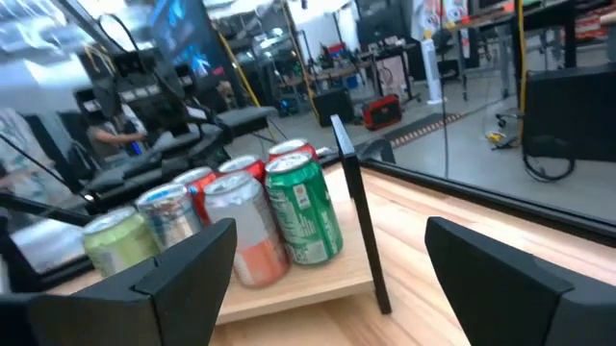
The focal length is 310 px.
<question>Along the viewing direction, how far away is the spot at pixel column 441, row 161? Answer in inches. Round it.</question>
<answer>98</answer>
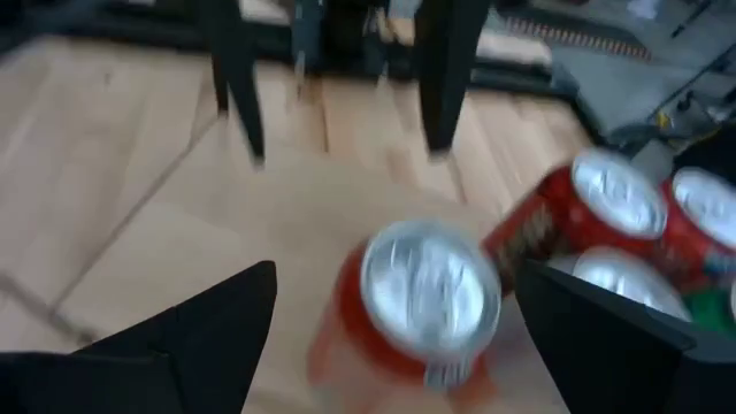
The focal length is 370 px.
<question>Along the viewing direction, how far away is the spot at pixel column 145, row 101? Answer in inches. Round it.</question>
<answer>15</answer>
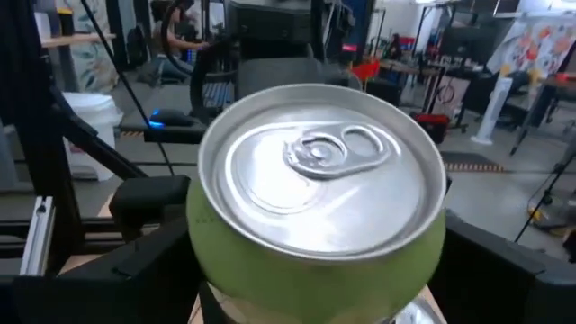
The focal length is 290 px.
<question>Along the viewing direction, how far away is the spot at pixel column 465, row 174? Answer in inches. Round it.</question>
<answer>111</answer>
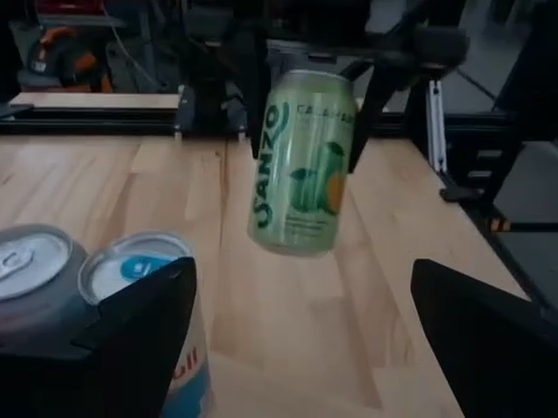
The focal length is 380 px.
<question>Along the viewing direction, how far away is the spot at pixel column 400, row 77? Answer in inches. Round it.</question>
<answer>10</answer>
